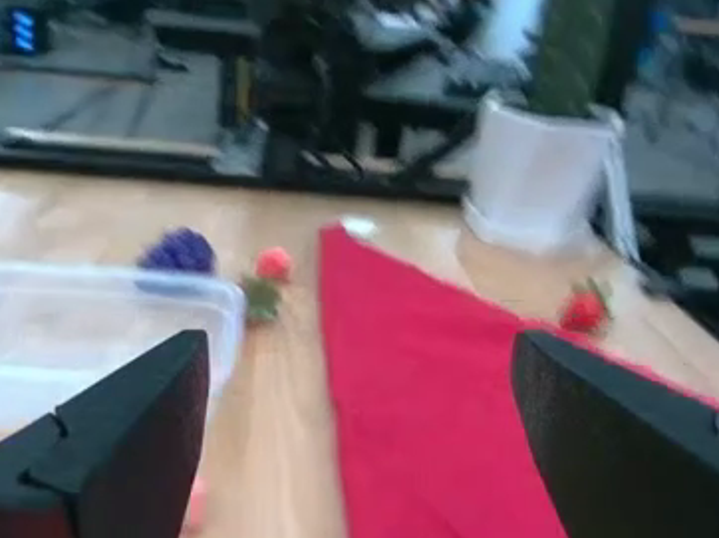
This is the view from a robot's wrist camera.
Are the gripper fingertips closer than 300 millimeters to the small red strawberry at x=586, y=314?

No

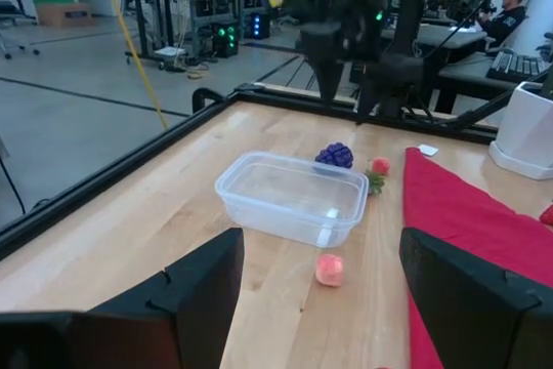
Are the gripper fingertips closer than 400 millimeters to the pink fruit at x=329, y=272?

Yes

